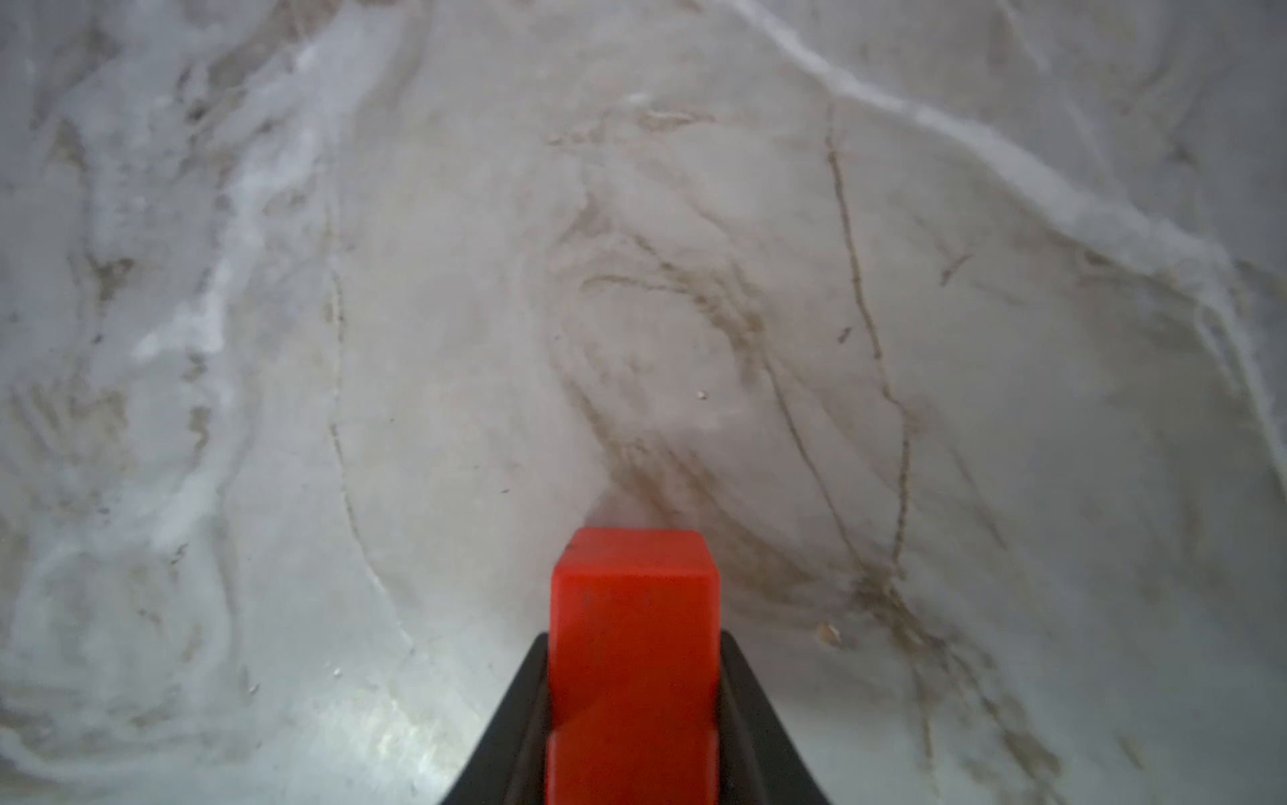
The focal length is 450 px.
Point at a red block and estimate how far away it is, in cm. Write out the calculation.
Position in the image: (632, 747)
Edge pixels: (549, 666), (717, 668)
Span in the image = √((717 - 549)² + (668 - 666)²) = 168 px
Real span ≈ 2.9 cm
Depth = focal length × real span / span in the image = 450 × 2.9 / 168 = 7.8 cm
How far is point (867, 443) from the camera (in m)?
0.105
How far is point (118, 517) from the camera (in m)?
0.117
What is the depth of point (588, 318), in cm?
11.0
